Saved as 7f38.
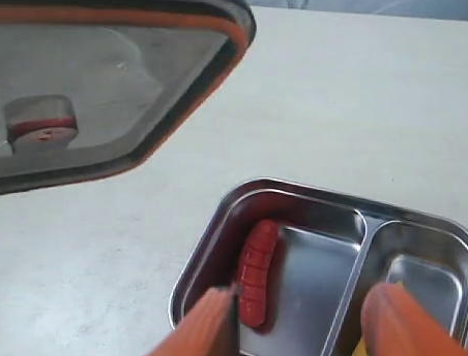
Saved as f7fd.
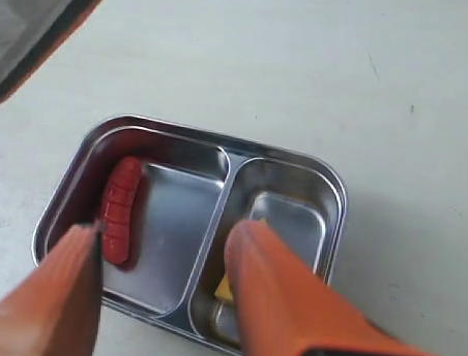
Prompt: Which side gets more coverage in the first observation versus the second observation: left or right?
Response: Left

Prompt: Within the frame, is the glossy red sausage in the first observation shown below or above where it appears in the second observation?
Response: Below

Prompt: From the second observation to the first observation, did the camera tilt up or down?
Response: Up

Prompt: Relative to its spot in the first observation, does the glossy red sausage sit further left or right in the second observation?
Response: Left

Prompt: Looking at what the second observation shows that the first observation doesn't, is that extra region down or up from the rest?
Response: Down

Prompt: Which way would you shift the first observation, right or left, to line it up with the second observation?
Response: Left

